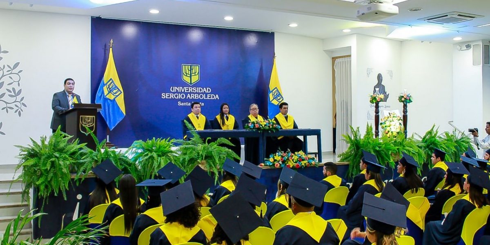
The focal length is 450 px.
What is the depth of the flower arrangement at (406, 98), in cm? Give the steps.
Opposite edges: (397, 98), (412, 98)
Actual span ≈ 29.5 cm
Span in the image = 412 − 397 = 15 px
Depth = focal length × actual span ÷ span in the image = 450 × 29.5 ÷ 15 = 885.0 cm
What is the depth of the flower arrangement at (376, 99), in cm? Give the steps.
Opposite edges: (369, 98), (384, 98)
Actual span ≈ 29.0 cm
Span in the image = 384 − 369 = 15 px
Depth = focal length × actual span ÷ span in the image = 450 × 29.0 ÷ 15 = 870.0 cm
